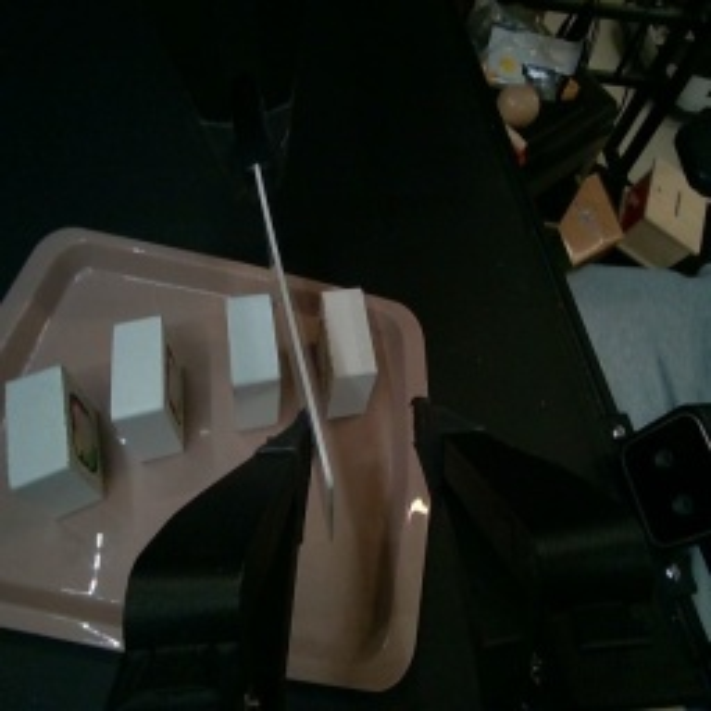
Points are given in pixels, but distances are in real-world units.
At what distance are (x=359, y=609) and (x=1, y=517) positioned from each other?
0.609 ft

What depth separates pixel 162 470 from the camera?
0.779ft

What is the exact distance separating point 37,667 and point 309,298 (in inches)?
7.88

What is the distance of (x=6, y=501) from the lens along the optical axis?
0.222 metres

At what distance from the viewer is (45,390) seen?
19.6 cm

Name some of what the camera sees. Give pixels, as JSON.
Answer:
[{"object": "blade", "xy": [290, 312]}, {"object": "tray", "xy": [84, 279]}]

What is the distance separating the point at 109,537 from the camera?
0.722ft

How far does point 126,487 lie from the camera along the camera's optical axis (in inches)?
9.09

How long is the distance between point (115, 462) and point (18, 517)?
0.157ft

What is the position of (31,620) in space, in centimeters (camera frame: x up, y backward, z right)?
(-8.6, -18.9, -14.3)

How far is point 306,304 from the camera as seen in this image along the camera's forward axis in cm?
28.9

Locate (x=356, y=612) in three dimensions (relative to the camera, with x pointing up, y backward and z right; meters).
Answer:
(-0.100, -0.227, 0.000)

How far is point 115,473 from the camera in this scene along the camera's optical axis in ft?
0.762

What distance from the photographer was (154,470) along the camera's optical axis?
0.237m
